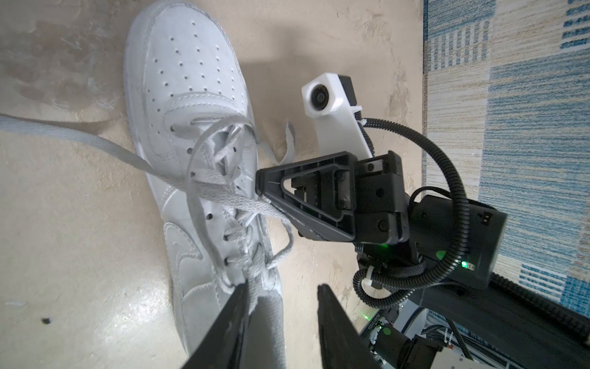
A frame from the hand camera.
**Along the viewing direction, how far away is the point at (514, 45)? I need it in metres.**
approx. 0.382 m

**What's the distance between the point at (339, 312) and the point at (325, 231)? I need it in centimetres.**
approx. 7.7 cm

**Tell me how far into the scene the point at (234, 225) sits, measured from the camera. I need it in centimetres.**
approx. 12.2 cm

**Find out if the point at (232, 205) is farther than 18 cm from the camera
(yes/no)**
no

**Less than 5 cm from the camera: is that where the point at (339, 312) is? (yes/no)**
no

